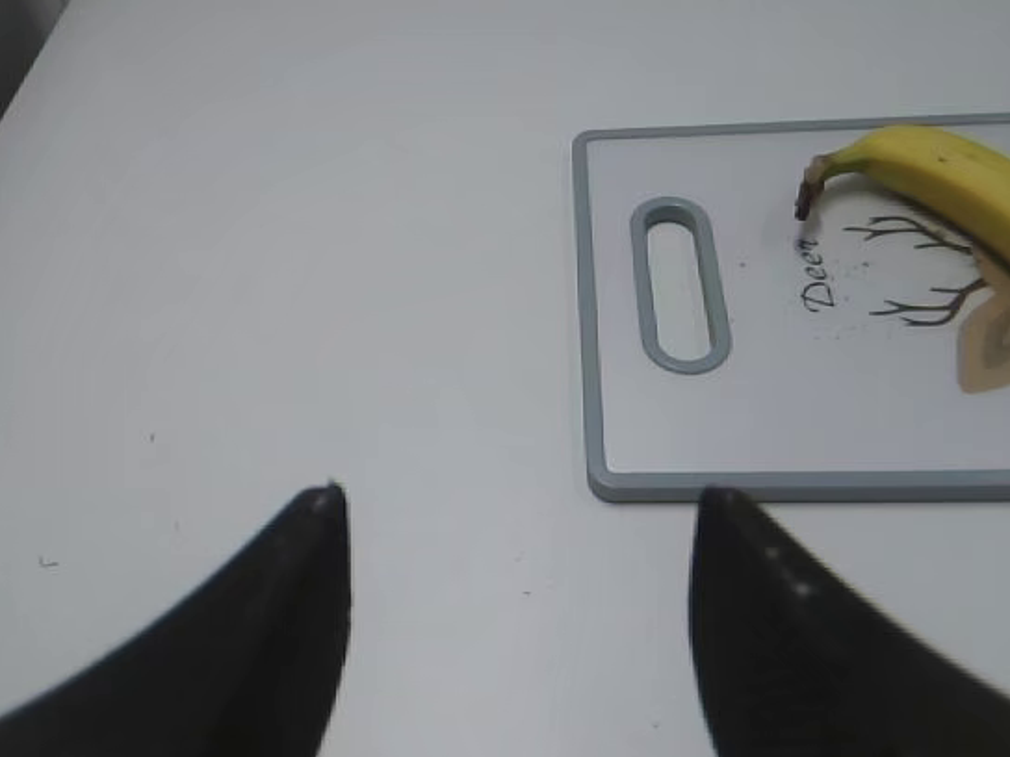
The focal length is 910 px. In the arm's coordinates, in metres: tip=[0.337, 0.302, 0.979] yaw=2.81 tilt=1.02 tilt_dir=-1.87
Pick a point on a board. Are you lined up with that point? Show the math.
Board: at (595, 360)
Going straight down, the gripper lands: below the picture
Offset right in the picture ≈ 0.029 m
Offset up in the picture ≈ 0.189 m
Picture right, in the arm's axes = (cos(yaw), sin(yaw)) = (cos(2.81), sin(2.81)) = (-0.946, 0.326)
Picture up, in the arm's axes = (-sin(yaw), cos(yaw)) = (-0.326, -0.946)
Move = offset right × picture right + offset up × picture up = 0.029 × (-0.946, 0.326) + 0.189 × (-0.326, -0.946) = (-0.089, -0.169) m
Target = tip + move = (0.337, 0.302) + (-0.089, -0.169) = (0.248, 0.133) m
Distance to move = √((-0.089)² + (-0.169)²) = 0.191 m
Lined up (within 0.02 m)? 0.191 ≥ 0.02, so no
